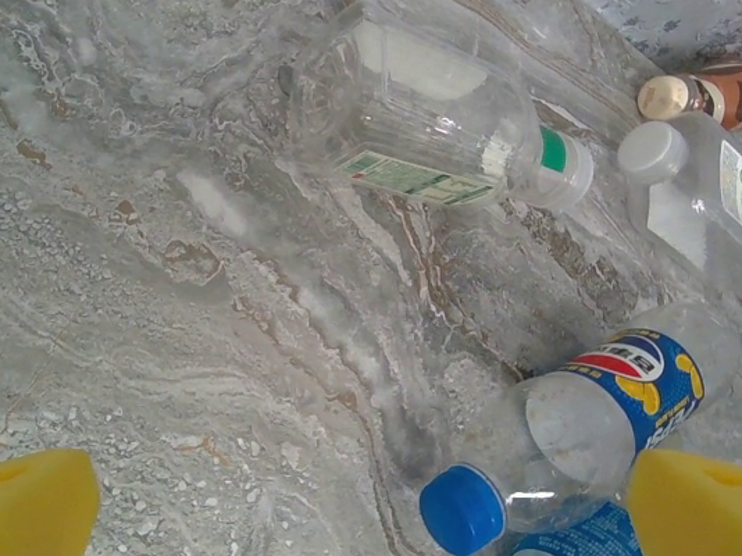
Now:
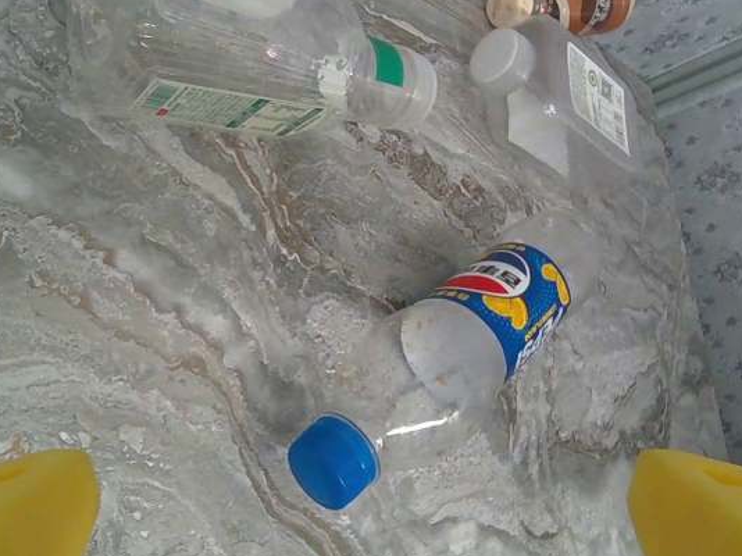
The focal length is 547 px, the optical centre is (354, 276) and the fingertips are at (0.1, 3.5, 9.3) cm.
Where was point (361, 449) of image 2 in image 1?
[493, 504]
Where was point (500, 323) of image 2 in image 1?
[633, 405]
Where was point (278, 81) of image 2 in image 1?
[456, 158]
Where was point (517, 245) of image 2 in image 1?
[651, 332]
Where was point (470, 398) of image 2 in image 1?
[599, 475]
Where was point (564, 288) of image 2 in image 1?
[699, 381]
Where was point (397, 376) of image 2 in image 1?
[518, 442]
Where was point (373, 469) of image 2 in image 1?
[501, 525]
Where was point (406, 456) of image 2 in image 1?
[530, 520]
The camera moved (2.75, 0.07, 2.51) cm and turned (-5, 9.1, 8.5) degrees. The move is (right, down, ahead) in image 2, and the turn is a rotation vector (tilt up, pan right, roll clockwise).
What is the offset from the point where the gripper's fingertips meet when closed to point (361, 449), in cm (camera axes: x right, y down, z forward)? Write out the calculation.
Match in image 1: (493, 504)
Lens distortion: small
Without the rotation = (493, 504) rotated by (5, -9.1, -8.5) degrees = (427, 429)
Shift in x = 427 - 361 = 66 px
Pixels from centre = 427 - 354 = 73 px
Depth = (focal length × move right - pixels from centre × move ahead) / shift = (547 × 2.75 - 73 × 2.51) / 66 = (1504.25 - 183.23) / 66 = 1321.02 / 66 = 20.0 cm
Right of the camera = (x - centre x) × depth / focal length = (361 - 354) × 20.0 / 547 = 0.3 cm
Down from the camera = (y - centre y) × depth / focal length = (449 - 276) × 20.0 / 547 = 6.3 cm
Offset = (right, down, depth) - fingertips = (0.3, 6.3, 20.0) - (0.1, 3.5, 9.3) = (0.2, 2.8, 10.7) cm
If I closed now, would that point be between the fingertips? no
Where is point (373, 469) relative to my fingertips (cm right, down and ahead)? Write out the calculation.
Match in image 1: (501, 525)
Lens distortion: small
Without the rotation = (501, 525) rotated by (5, -9.1, -8.5) degrees = (437, 446)
Shift in x = 437 - 373 = 64 px
Pixels from centre = 437 - 354 = 83 px
Depth = (focal length × move right - pixels from centre × move ahead) / shift = (547 × 2.75 - 83 × 2.51) / 64 = (1504.25 - 208.33) / 64 = 1295.92 / 64 = 20.2 cm
Right of the camera = (x - centre x) × depth / focal length = (373 - 354) × 20.2 / 547 = 0.7 cm
Down from the camera = (y - centre y) × depth / focal length = (469 - 276) × 20.2 / 547 = 7.1 cm
Offset = (right, down, depth) - fingertips = (0.7, 7.1, 20.2) - (0.1, 3.5, 9.3) = (0.6, 3.6, 10.9) cm
If I closed now, would that point be between the fingertips? no
